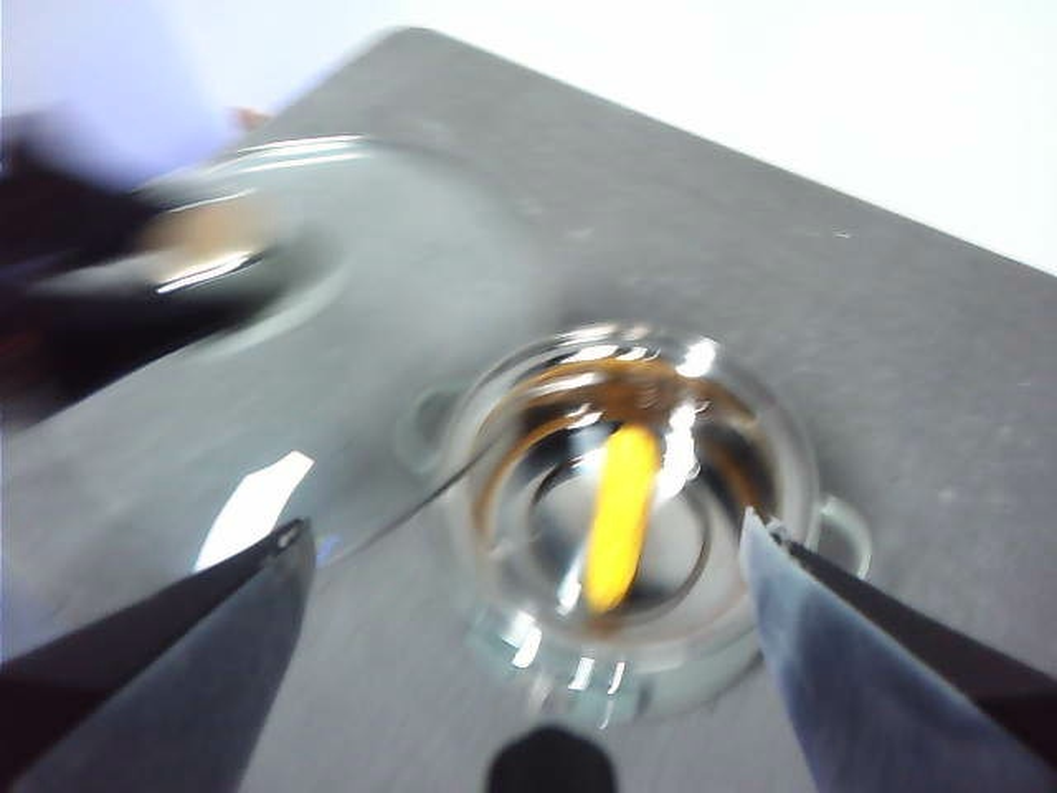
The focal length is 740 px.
A gripper closing on the corn needs an opening of about 3.9 cm.
Of the pot and the lid, the one in front from the camera's view is the pot.
In real life, the corn is about 13.8 cm long.
